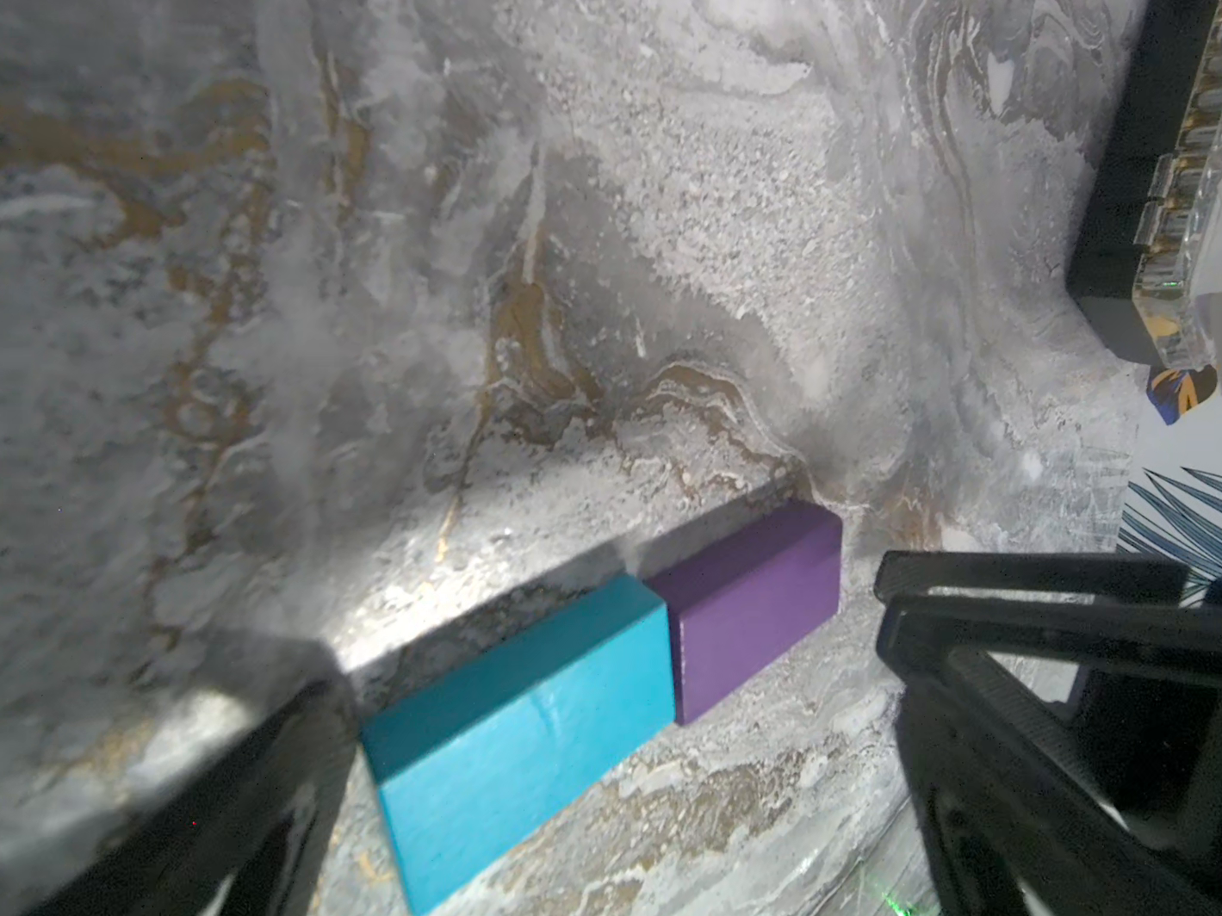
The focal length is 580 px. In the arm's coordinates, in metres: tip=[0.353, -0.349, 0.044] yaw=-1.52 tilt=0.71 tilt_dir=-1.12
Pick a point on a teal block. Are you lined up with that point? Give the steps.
Teal block: pixel (491, 748)
Where the gripper would land if lowered straight down: (570, 663)
Gap right in the image ≈ -0.016 m
Gap up in the image ≈ -0.007 m
Image right, in the arm's axes = (cos(yaw), sin(yaw)) = (cos(-1.52), sin(-1.52)) = (0.051, -0.999)
Image up, in the arm's axes = (-sin(yaw), cos(yaw)) = (0.999, 0.051)
Move = gap right * image right + gap up * image up = -0.016 * (0.051, -0.999) + (-0.007) * (0.999, 0.051) = (-0.008, 0.016) m
New position = tip + move = (0.353, -0.349) + (-0.008, 0.016) = (0.345, -0.333) m
Distance to move = sqrt((-0.008)^2 + 0.016^2) = 0.018 m
Lined up (within 0.02 m)? 0.018 < 0.02, so yes
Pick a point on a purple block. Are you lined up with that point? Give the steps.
Purple block: pixel (749, 594)
Where the gripper would land if lowered straight down: (570, 663)
Gap right in the image ≈ 0.049 m
Gap up in the image ≈ -0.003 m
Image right, in the arm's axes = (cos(yaw), sin(yaw)) = (cos(-1.52), sin(-1.52)) = (0.051, -0.999)
Image up, in the arm's axes = (-sin(yaw), cos(yaw)) = (0.999, 0.051)
Move = gap right * image right + gap up * image up = 0.049 * (0.051, -0.999) + (-0.003) * (0.999, 0.051) = (0.000, -0.049) m
New position = tip + move = (0.353, -0.349) + (0.000, -0.049) = (0.353, -0.398) m
Distance to move = sqrt(0.000^2 + (-0.049)^2) = 0.049 m
Lined up (within 0.02 m)? 0.049 >= 0.02, so no
